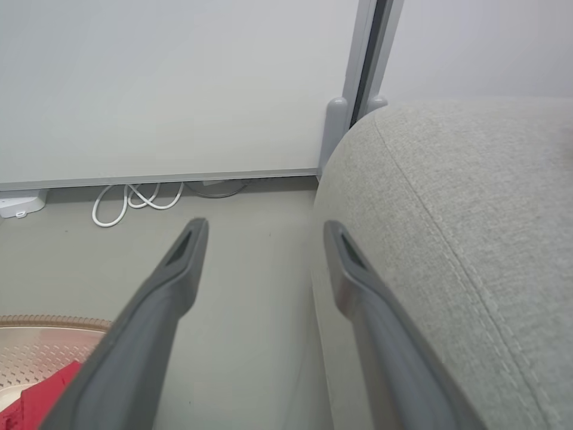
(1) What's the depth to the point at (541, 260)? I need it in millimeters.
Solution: 149 millimeters.
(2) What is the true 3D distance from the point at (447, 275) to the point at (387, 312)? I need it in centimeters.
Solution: 11.6 centimeters.
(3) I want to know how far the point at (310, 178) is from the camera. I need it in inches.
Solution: 30.4 inches.
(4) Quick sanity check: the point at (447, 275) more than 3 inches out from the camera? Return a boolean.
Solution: True
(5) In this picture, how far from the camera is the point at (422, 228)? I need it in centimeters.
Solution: 19.0 centimeters.
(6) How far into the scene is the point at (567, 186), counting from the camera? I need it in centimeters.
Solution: 18.0 centimeters.
